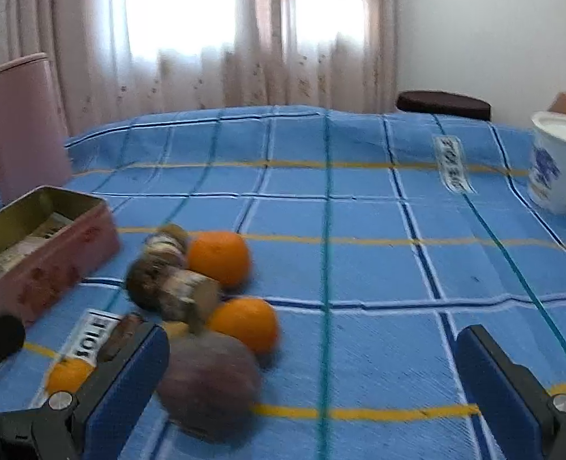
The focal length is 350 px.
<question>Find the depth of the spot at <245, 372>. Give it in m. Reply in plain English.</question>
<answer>It's roughly 0.145 m from the lens.</answer>
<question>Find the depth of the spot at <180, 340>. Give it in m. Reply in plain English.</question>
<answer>It's roughly 0.149 m from the lens.</answer>
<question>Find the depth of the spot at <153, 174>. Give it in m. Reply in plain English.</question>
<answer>It's roughly 0.448 m from the lens.</answer>
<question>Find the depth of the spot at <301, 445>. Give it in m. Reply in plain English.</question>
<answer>It's roughly 0.139 m from the lens.</answer>
